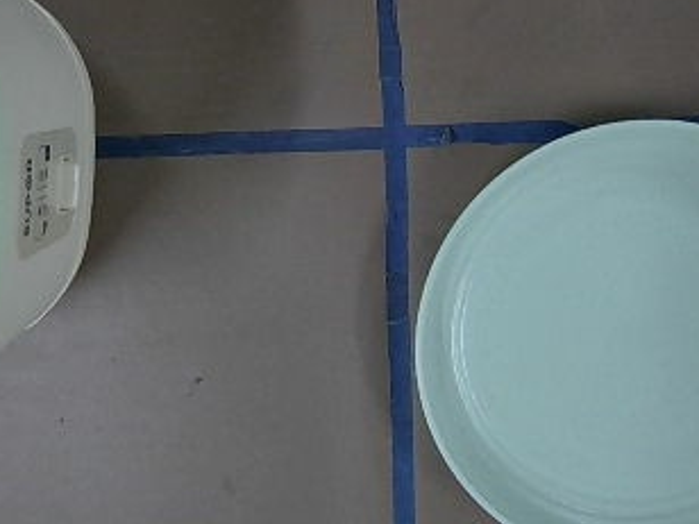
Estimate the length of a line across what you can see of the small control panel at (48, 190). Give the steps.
Real span ≈ 4.3 cm
Opposite edges: (48, 132), (48, 246)
Span in the image = 246 - 132 = 114 px
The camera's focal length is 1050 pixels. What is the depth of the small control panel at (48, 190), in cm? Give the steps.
Distance = focal length · real span / span in the image = 1050 · 4.3 / 114 = 39.6 cm
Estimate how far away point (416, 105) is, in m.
0.474
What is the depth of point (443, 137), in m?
0.475
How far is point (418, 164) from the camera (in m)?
0.477
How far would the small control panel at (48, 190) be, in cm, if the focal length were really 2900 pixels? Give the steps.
Distance = focal length · real span / span in the image = 2900 · 4.3 / 114 = 109.4 cm
